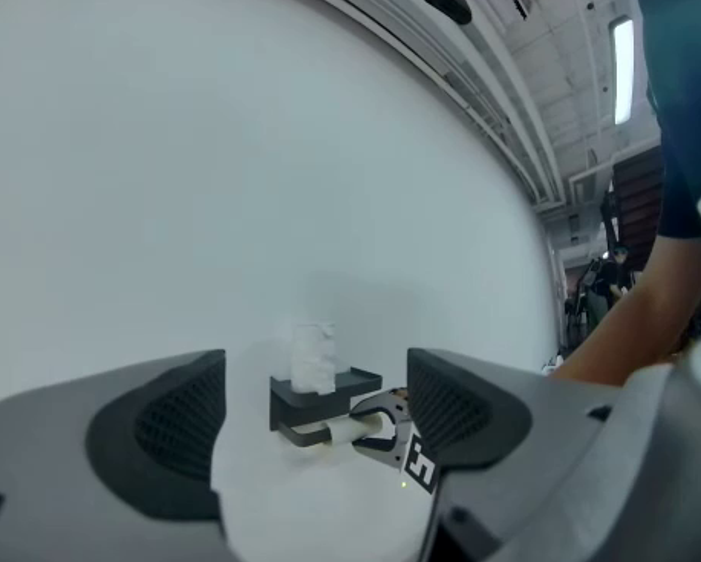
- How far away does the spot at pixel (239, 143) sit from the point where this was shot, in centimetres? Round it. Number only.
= 36
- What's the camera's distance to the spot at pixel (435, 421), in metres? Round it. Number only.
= 0.08
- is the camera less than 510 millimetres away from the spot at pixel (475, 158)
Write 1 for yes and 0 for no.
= 0
